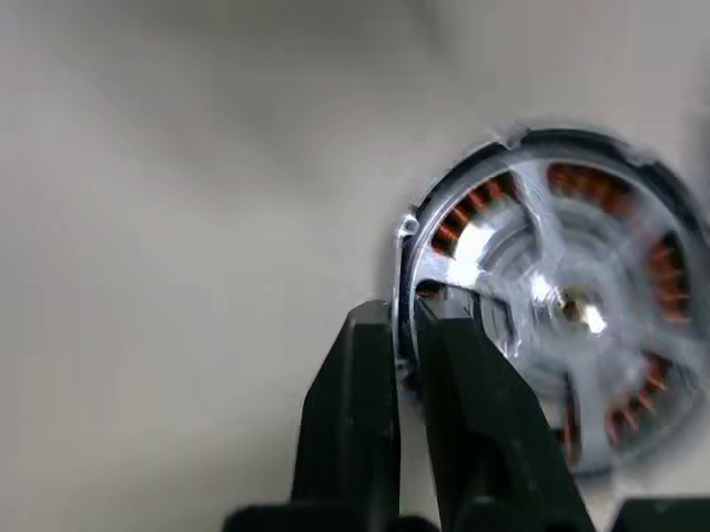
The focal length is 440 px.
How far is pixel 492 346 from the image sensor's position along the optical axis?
0.245 ft

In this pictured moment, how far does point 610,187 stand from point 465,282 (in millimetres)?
46

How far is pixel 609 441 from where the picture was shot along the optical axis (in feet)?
0.345

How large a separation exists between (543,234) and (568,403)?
4.2cm

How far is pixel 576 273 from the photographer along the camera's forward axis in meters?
0.109

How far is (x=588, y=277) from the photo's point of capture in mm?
109

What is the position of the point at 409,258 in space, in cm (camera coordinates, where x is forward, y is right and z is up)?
(10.6, 1.4, 0.2)

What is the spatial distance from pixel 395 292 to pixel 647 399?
0.069 metres

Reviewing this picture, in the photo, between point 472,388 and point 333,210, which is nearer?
point 472,388

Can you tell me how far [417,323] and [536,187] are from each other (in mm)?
48

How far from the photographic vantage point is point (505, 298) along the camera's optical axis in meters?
0.106

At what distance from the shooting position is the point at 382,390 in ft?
0.219

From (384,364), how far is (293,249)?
0.058 m

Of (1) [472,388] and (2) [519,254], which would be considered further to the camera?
(2) [519,254]

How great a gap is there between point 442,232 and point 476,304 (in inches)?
0.77

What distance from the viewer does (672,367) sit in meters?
0.108

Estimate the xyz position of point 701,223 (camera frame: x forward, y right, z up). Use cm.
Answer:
(11.0, 9.0, 1.1)

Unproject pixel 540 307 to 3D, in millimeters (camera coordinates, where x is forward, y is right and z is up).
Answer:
(106, 47, -10)

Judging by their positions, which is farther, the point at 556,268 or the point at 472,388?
the point at 556,268

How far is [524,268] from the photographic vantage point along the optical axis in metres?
0.107

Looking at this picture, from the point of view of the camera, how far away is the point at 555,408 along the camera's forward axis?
0.346 feet
